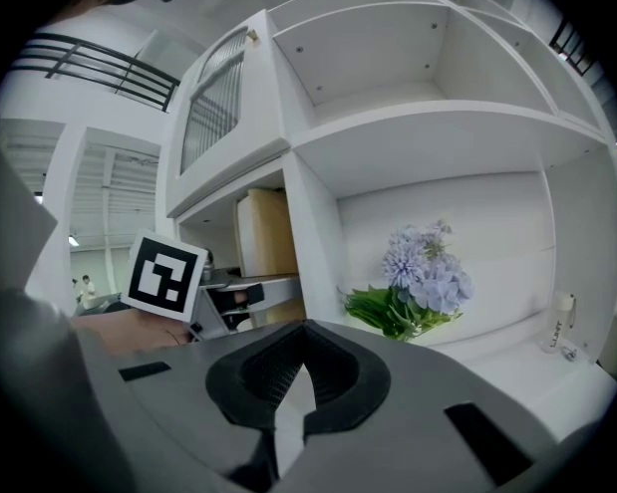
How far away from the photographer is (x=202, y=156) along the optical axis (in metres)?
0.179

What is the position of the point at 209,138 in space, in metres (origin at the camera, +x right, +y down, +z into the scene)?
(-0.156, -0.169, 0.182)

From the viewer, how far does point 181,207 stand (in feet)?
0.717

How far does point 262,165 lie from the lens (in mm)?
157

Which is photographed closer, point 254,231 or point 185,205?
point 254,231

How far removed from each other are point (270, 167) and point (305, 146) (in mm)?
44

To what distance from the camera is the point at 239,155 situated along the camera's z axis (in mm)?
148

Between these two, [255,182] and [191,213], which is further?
[191,213]

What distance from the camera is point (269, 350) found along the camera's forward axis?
2.76 inches

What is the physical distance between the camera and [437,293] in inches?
5.22

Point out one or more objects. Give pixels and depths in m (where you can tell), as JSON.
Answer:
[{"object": "small bottle", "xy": [559, 333]}, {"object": "book", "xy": [267, 233], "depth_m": 0.188}]

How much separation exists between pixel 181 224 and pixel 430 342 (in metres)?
0.634

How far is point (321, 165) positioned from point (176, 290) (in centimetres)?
20.6

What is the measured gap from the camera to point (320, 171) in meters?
0.200

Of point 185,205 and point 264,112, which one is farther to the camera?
point 185,205

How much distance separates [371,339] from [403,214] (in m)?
0.310

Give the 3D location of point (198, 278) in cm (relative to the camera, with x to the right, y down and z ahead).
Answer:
(-8.8, 2.6, 10.5)

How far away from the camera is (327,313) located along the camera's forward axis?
0.167 meters
